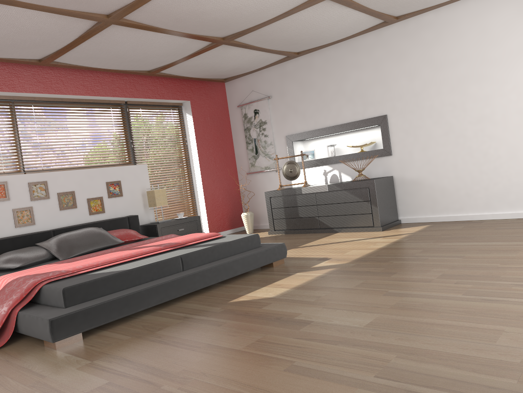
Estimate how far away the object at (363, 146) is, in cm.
606.9
